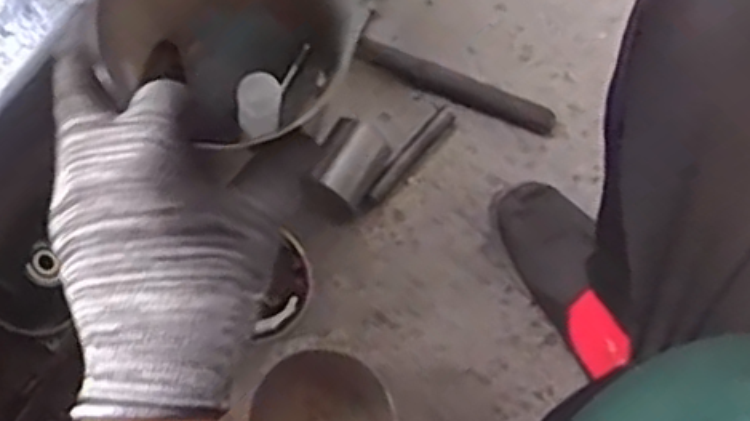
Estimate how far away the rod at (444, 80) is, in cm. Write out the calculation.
Edge pixels: (356, 50), (556, 125)
Actual size ≈ 24.5 cm
Apparent size = √((556 − 356)² + (125 − 50)²) = 214 px
Focal length ≈ 920 px
Depth = focal length × actual size ÷ apparent size = 920 × 24.5 ÷ 214 = 105.3 cm
